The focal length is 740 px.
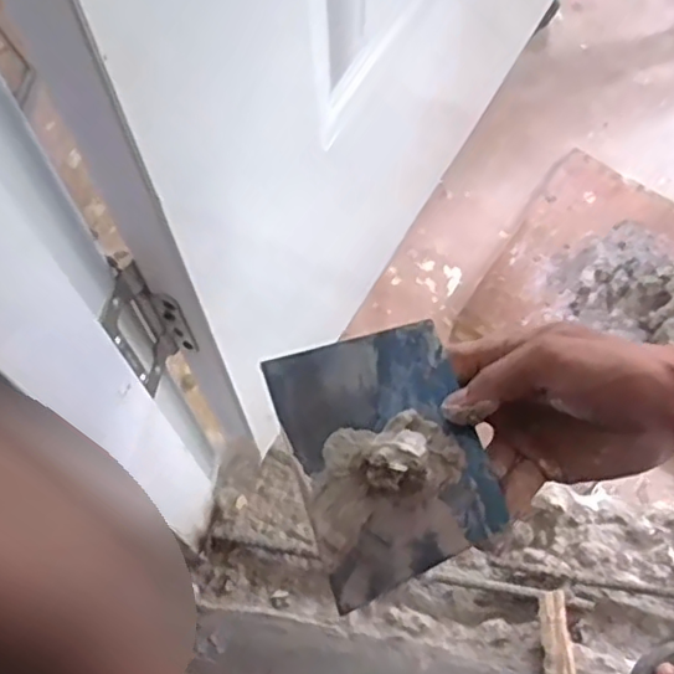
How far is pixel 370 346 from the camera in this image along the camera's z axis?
0.411 m

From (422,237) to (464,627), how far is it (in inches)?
24.87

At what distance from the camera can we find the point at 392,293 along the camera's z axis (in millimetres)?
1028

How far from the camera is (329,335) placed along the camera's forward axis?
1078 millimetres

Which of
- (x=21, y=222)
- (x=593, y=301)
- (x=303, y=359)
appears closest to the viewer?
(x=21, y=222)

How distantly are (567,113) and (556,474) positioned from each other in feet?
3.163

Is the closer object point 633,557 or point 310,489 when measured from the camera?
point 310,489

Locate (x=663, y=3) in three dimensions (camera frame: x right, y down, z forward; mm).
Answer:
(556, -555, 1322)

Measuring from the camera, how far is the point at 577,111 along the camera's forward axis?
47.54 inches

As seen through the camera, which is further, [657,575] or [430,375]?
[657,575]

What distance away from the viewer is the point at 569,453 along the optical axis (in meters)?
0.376

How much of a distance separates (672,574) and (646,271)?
20.44 inches

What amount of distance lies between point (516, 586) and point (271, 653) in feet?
0.711

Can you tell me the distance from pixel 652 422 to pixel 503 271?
718mm

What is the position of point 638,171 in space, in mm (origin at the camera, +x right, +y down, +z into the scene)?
(456, -243, 1137)

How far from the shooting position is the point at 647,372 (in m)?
0.341

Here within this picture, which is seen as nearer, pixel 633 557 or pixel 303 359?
pixel 303 359

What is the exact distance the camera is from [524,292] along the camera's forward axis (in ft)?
3.414

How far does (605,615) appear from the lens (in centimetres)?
59.3

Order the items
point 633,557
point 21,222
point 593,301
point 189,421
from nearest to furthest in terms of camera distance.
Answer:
1. point 21,222
2. point 189,421
3. point 633,557
4. point 593,301

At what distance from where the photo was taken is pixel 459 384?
1.282 ft

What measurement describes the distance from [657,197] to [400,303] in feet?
1.414

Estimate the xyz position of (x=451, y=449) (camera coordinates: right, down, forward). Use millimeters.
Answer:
(60, 60, 377)
